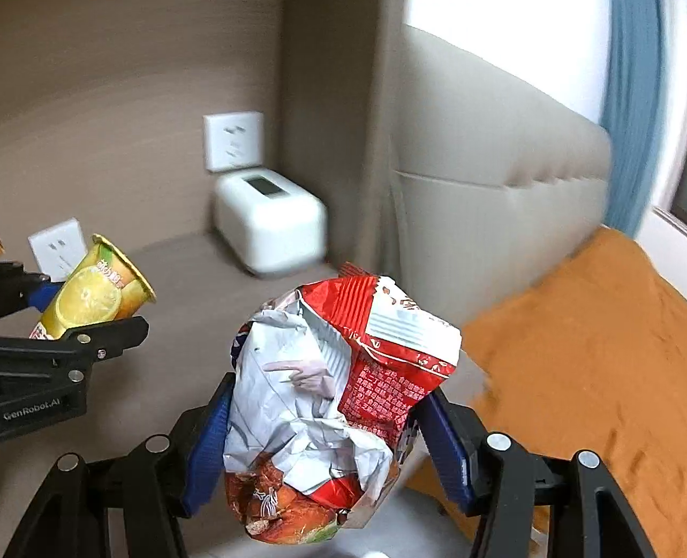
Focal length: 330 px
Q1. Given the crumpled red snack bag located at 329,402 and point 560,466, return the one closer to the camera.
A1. Point 560,466.

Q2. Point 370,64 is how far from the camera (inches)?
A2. About 11 inches.

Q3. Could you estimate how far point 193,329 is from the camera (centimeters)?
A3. About 33 centimeters.

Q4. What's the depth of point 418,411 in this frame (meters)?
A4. About 0.10 meters.

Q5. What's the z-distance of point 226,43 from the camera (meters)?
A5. About 0.36 meters.

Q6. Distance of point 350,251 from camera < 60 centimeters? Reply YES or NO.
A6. YES.

